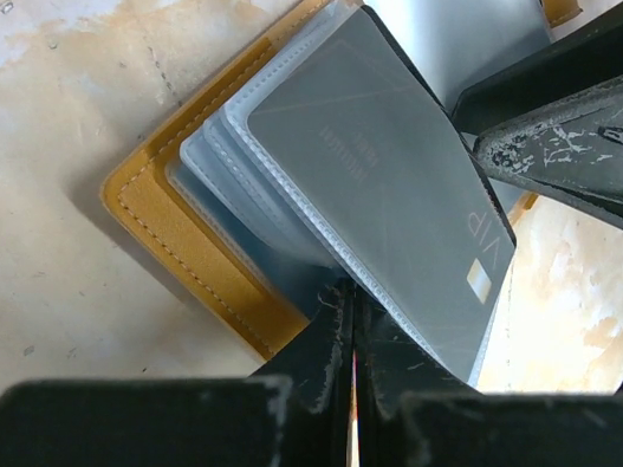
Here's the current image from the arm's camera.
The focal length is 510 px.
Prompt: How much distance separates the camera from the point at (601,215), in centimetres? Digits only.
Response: 14.1

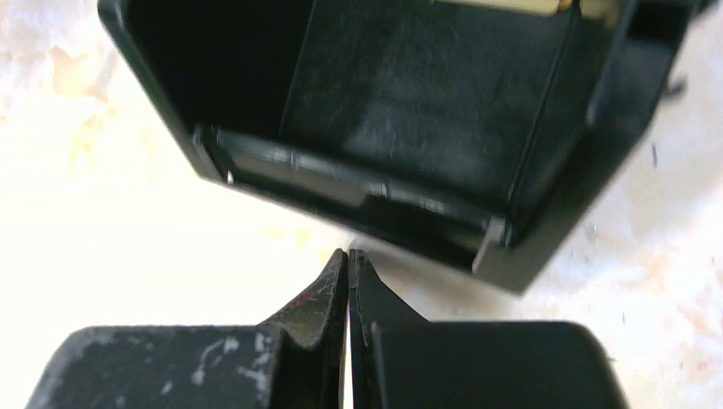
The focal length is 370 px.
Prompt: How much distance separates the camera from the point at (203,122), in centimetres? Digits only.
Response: 12.2

